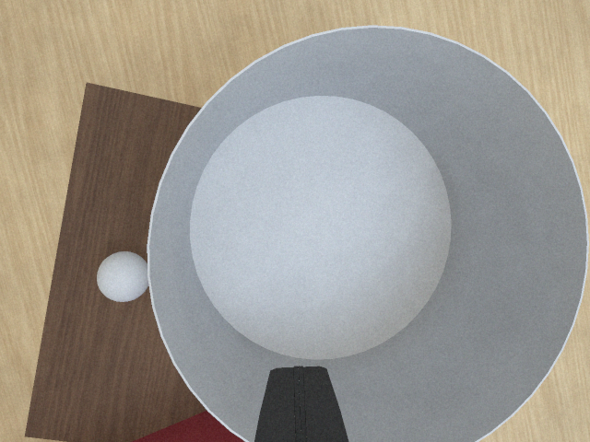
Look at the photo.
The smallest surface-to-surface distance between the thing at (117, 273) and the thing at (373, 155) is 3.2 centimetres.
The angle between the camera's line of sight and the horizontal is 82°.
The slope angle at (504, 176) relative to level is 89°.
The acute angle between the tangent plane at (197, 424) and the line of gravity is 0°.
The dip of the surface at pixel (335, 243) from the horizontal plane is 0°.
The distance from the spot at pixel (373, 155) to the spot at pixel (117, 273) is 22.8 centimetres.
